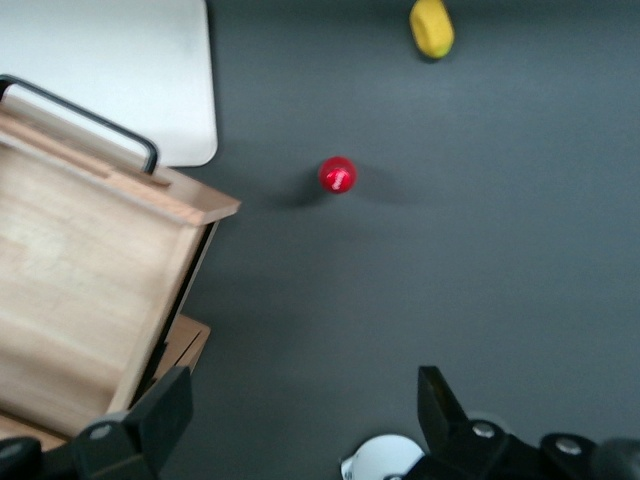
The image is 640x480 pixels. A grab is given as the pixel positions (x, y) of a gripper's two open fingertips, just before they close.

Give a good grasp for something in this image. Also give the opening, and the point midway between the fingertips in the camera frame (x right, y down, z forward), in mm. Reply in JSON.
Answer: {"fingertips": [[324, 196], [351, 156]], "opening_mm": 66, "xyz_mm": [18, -88, 536]}

